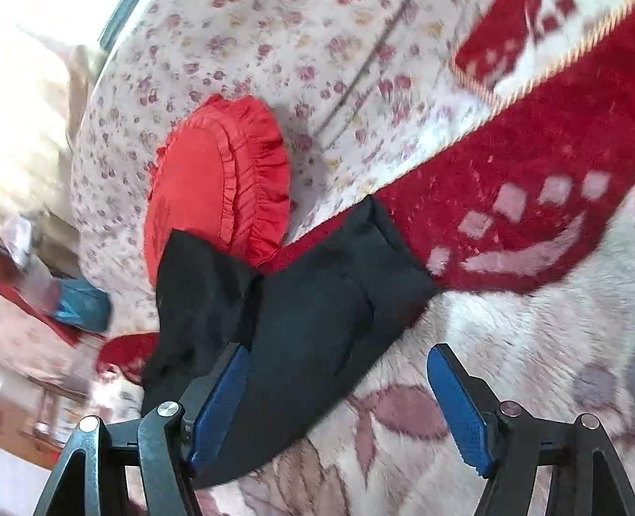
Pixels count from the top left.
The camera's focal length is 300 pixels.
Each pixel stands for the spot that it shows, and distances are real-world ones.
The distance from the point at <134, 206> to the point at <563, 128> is 84.7 cm.
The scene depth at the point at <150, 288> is 71.5 cm.
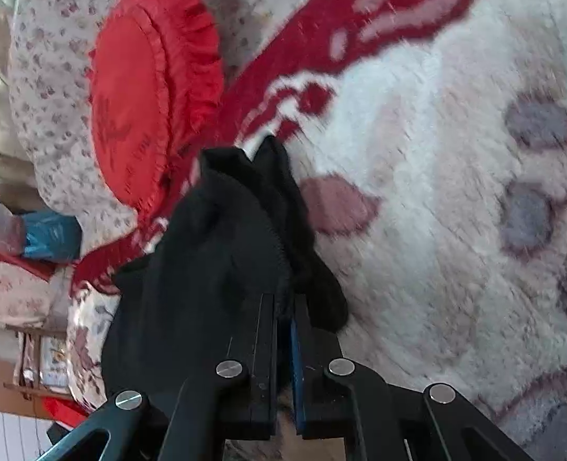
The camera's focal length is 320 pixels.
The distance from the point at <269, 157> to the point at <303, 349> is 11.7 cm.
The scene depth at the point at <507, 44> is 8.0 cm.
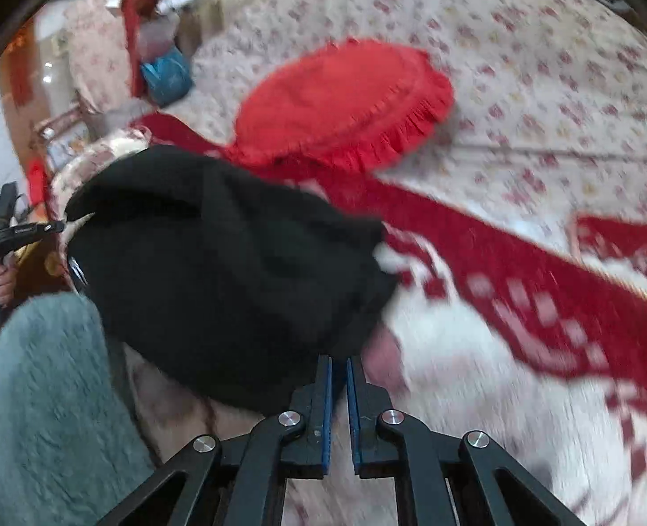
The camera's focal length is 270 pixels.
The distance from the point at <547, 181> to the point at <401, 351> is 40.1 cm.
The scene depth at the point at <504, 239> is 21.1 cm.
